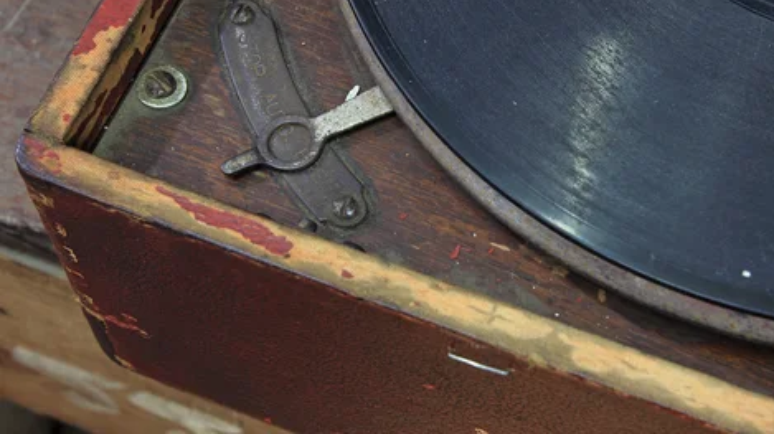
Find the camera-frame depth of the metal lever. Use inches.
~17.5 inches.
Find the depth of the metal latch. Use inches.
~17.6 inches.
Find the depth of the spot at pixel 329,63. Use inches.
~18.1 inches.
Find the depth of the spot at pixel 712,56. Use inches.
~16.8 inches.
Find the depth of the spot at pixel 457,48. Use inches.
~17.0 inches.
